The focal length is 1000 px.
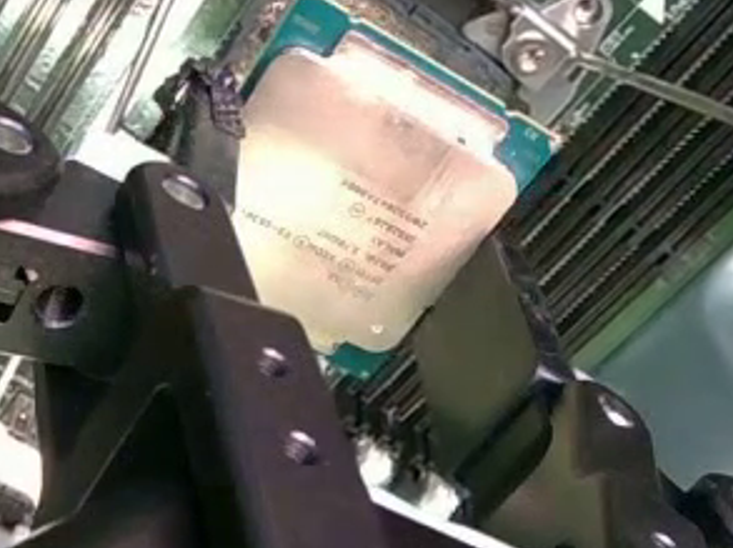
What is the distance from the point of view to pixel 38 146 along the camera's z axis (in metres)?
0.11

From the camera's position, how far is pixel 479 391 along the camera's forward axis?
0.14 metres

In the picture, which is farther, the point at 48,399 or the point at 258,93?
the point at 258,93

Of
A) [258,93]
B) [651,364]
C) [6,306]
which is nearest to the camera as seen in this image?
[6,306]

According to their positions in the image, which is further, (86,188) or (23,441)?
(23,441)

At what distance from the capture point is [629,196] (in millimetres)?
217

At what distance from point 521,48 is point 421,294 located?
6.0 centimetres

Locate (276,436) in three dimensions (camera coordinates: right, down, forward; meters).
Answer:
(-0.007, 0.013, 0.080)

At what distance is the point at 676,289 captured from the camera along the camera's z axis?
0.23 meters

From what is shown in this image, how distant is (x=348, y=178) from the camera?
0.15 meters

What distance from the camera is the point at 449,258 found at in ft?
0.52

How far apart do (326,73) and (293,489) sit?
3.12 inches

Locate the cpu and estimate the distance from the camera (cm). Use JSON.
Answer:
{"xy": [376, 198], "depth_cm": 15.2}

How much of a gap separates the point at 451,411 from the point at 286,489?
0.07m

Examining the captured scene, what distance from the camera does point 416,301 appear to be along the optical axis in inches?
6.43

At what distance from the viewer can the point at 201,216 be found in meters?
0.11

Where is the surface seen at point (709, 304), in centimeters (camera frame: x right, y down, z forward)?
(7.5, 0.7, 22.6)

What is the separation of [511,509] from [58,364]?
5.7 cm
